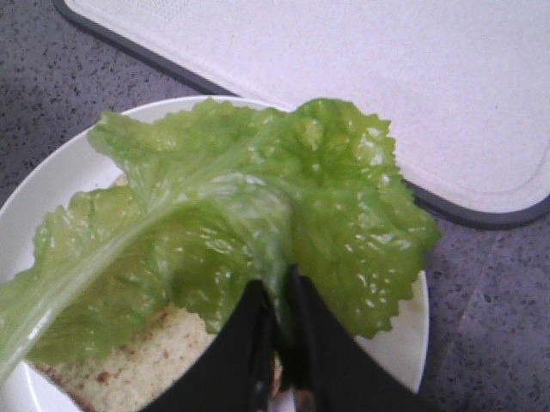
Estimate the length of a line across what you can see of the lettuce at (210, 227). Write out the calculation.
True span ≈ 12.8 cm
Edges: (35, 248), (413, 203)
Apparent span = sqrt((413 - 35)^2 + (248 - 203)^2) = 381 px
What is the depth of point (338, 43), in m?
0.243
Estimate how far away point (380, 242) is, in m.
0.139
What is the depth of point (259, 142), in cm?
14.2
